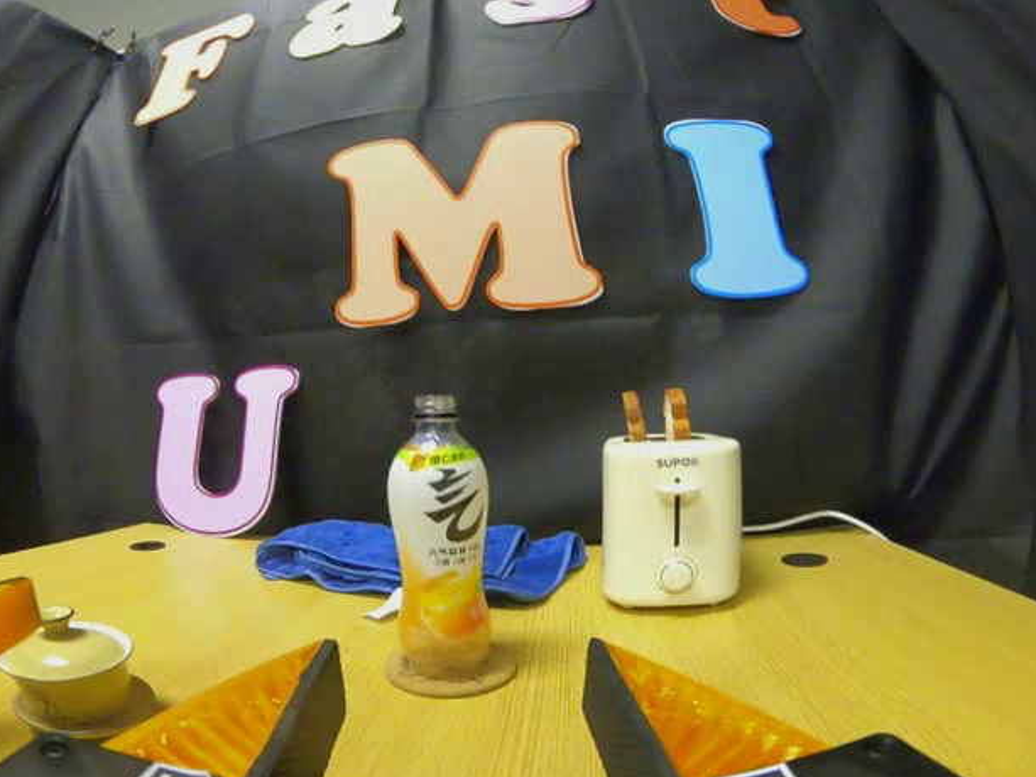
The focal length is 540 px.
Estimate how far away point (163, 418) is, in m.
0.819
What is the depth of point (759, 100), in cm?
55.5
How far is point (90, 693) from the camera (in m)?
0.192
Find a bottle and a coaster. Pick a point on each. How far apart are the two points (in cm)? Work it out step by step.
Bottle: at (433, 482), depth ≈ 30.2 cm
Coaster: at (448, 688), depth ≈ 30.7 cm
Offset across the image ≈ 15.7 cm
Depth offset = 30.7 − 30.2 = 0.5 cm
Distance = √(offset across the image² + depth offset²) = √(15.7² + 0.5²) = 15.7 cm
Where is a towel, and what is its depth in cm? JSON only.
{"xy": [343, 553], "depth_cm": 55.5}
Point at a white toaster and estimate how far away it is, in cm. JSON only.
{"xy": [673, 510], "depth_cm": 39.9}
